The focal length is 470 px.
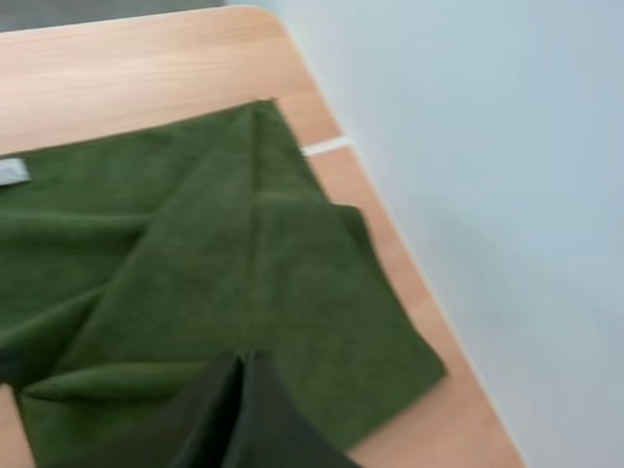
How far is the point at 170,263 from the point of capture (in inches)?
16.92

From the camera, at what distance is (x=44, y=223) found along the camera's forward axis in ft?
1.346

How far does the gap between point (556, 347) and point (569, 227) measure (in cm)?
10.8

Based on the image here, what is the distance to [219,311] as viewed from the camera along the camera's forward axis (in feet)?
1.397

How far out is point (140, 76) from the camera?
0.507 meters

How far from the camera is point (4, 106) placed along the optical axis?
447mm

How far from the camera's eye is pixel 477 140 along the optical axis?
1.282 ft

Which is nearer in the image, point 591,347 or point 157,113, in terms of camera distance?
point 591,347

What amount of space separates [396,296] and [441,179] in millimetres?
130

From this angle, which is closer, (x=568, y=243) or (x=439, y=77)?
(x=568, y=243)

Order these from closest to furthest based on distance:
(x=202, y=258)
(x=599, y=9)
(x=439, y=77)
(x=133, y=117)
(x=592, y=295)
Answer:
(x=599, y=9), (x=592, y=295), (x=439, y=77), (x=202, y=258), (x=133, y=117)

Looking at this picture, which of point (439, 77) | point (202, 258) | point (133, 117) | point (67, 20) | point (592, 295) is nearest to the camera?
point (592, 295)

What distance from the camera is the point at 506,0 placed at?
32.9 cm

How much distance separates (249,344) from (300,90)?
30.9 cm

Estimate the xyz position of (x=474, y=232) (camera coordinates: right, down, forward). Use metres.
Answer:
(0.145, -0.002, 0.426)

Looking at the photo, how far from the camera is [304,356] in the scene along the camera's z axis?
0.432 m

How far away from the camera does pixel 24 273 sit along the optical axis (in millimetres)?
388

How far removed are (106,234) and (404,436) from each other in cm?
33.0

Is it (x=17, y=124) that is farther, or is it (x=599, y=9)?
(x=17, y=124)

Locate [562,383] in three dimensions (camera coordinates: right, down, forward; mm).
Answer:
(208, 124, 391)

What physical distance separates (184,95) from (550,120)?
0.363 meters

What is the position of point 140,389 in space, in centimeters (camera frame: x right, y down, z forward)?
(-13.9, 12.7, 37.7)

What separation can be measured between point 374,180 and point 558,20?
0.259m
